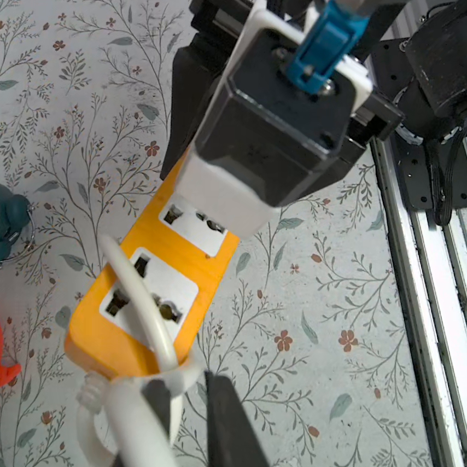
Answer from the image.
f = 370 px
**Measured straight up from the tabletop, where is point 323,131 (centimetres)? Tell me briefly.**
Measured up from the tabletop, point 323,131 is at 32.0 centimeters.

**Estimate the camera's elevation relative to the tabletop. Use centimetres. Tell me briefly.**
The lens's height over the tabletop is 40.8 centimeters.

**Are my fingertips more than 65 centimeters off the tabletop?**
No

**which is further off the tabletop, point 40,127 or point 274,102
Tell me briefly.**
Of point 40,127 and point 274,102, point 274,102 is higher.

